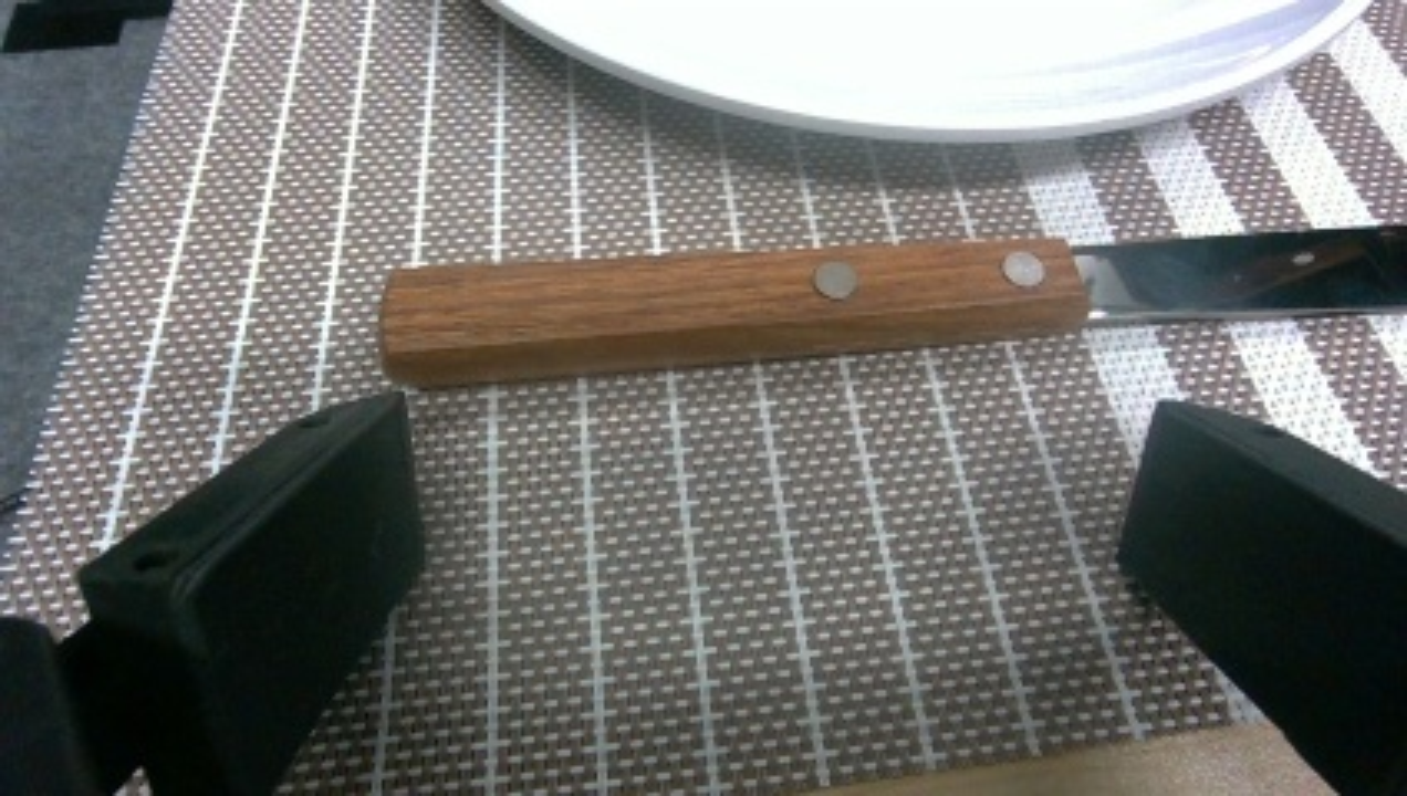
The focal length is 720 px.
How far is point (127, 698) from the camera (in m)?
0.056
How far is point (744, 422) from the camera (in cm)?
10.3
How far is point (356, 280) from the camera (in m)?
0.114
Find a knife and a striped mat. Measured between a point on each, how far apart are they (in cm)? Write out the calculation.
Knife: at (731, 306), depth ≈ 9.9 cm
Striped mat: at (665, 582), depth ≈ 9.4 cm
Gap in the image plane ≈ 3.8 cm
Depth gap = 9.9 - 9.4 = 0.5 cm
Total distance = √(gap in the image plane² + depth gap²) = √(3.8² + 0.5²) = 3.8 cm
